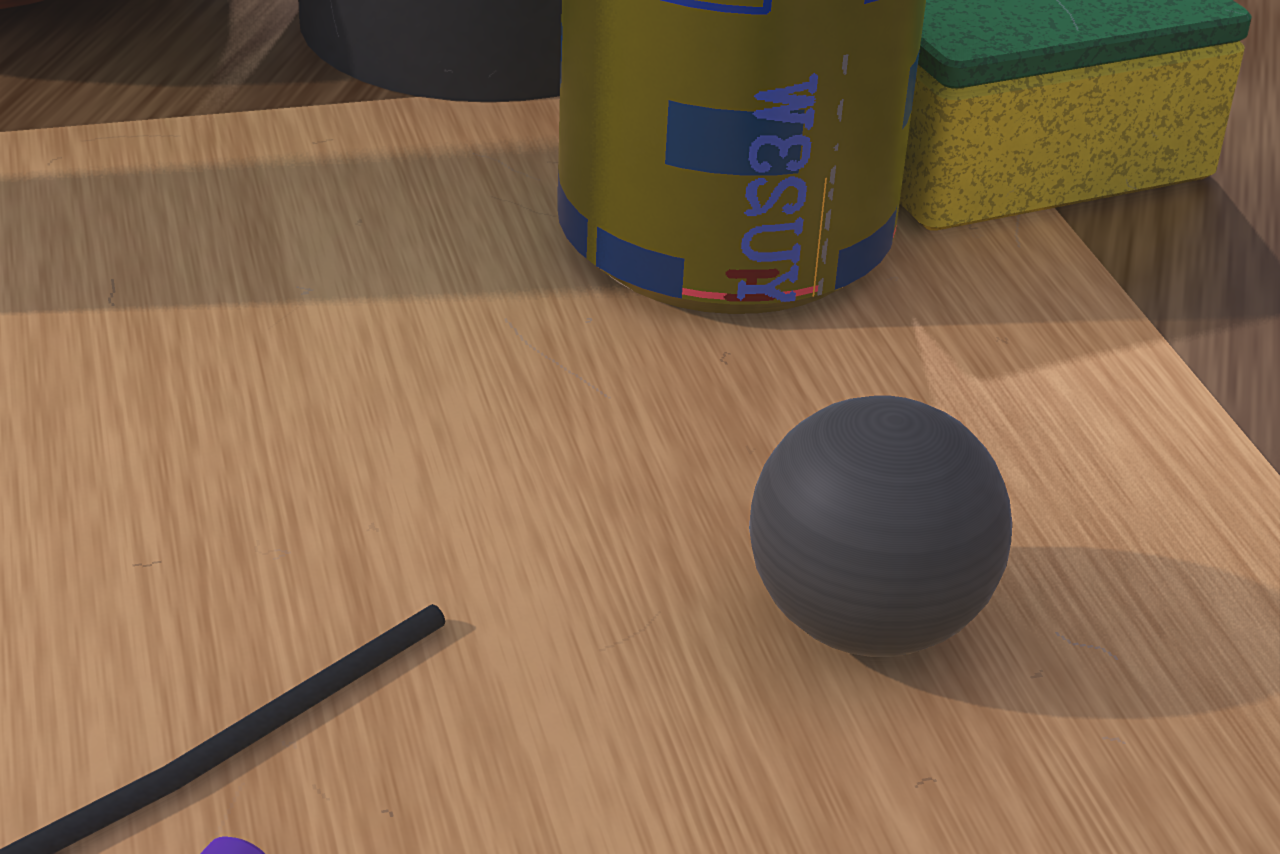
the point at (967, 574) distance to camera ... 30.7 cm.
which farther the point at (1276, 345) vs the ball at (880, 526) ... The point at (1276, 345).
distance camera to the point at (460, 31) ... 46.3 cm.
